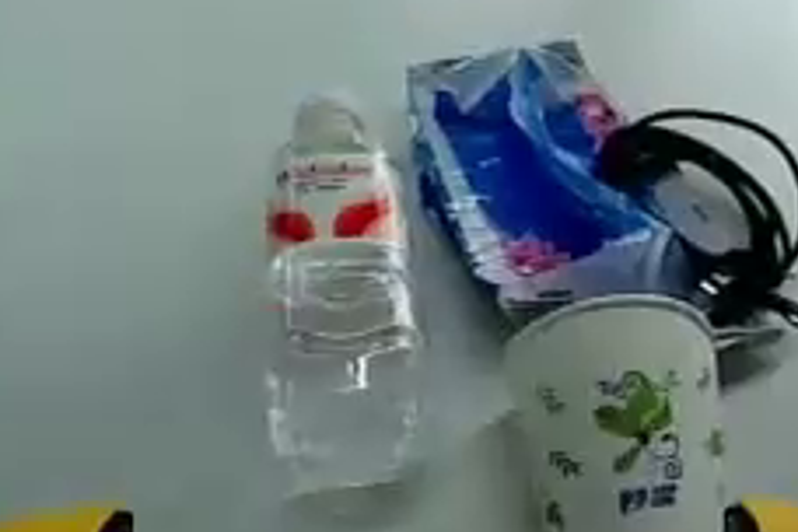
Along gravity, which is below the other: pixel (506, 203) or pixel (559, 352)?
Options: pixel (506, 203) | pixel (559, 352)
pixel (506, 203)
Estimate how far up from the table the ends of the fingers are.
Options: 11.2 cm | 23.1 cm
11.2 cm
